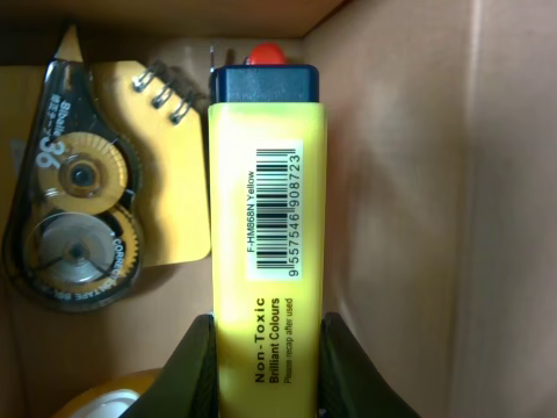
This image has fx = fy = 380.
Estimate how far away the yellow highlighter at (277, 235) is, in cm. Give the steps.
Actual size ≈ 2.2 cm
Endpoints: (212, 235), (323, 235)
Apparent size = 323 − 212 = 111 px
Distance from the camera = focal length × actual size ÷ apparent size = 380 × 2.2 ÷ 111 = 7.5 cm
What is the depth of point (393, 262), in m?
0.106
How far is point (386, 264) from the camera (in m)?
0.109
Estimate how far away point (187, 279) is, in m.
0.169
